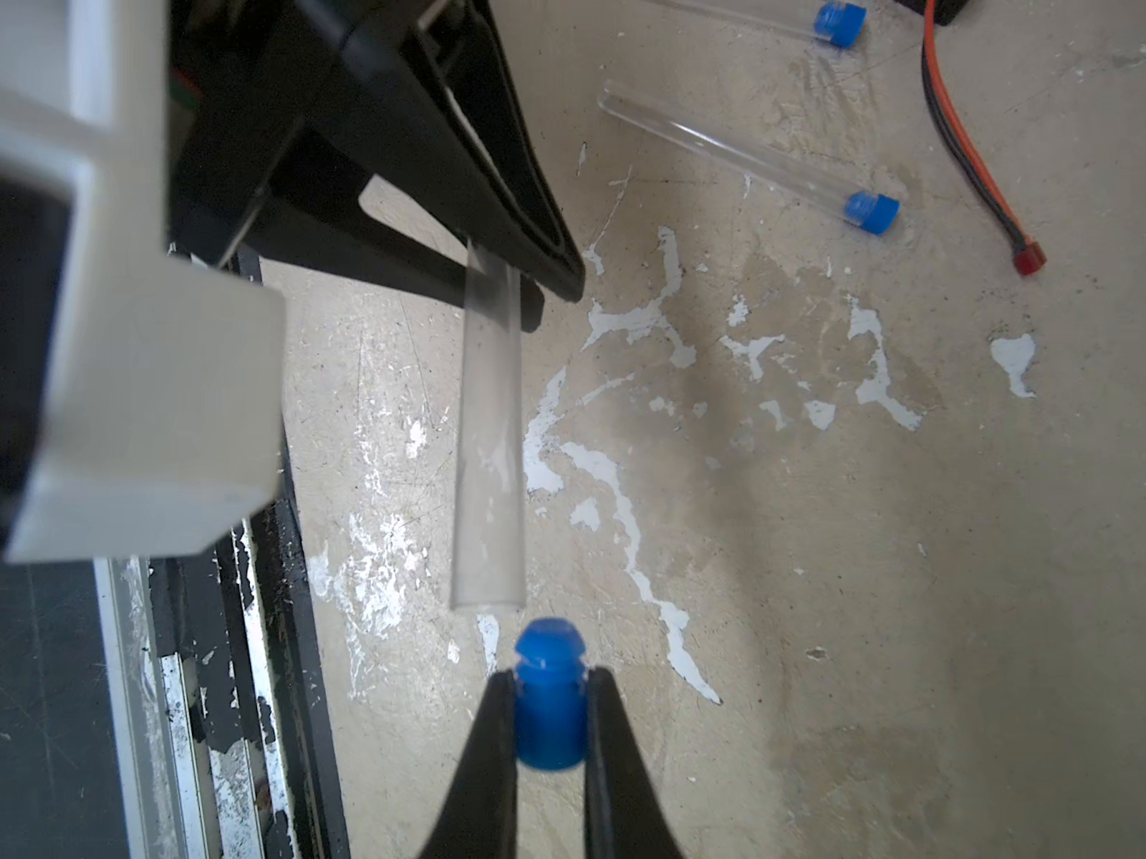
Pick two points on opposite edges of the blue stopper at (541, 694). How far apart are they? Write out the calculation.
True size: about 1.2 cm
Opposite edges: (516, 694), (584, 694)
Apparent size = 584 - 516 = 68 px
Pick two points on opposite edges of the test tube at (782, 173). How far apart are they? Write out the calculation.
True size: about 16.2 cm
Opposite edges: (600, 96), (893, 220)
Apparent size = sqrt((893 - 600)^2 + (220 - 96)^2) = 318 px
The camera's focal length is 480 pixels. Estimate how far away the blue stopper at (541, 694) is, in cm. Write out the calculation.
Distance = focal length * true size / apparent size = 480 * 1.2 / 68 = 8.5 cm
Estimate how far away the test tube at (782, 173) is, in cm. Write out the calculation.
Distance = focal length * true size / apparent size = 480 * 16.2 / 318 = 24.5 cm
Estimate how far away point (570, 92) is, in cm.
26.6
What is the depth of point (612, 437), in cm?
25.2
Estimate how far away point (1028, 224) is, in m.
0.244
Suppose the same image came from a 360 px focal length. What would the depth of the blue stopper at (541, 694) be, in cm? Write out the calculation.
Distance = focal length * true size / apparent size = 360 * 1.2 / 68 = 6.4 cm
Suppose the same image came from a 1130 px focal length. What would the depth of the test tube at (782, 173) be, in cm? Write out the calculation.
Distance = focal length * true size / apparent size = 1130 * 16.2 / 318 = 57.6 cm
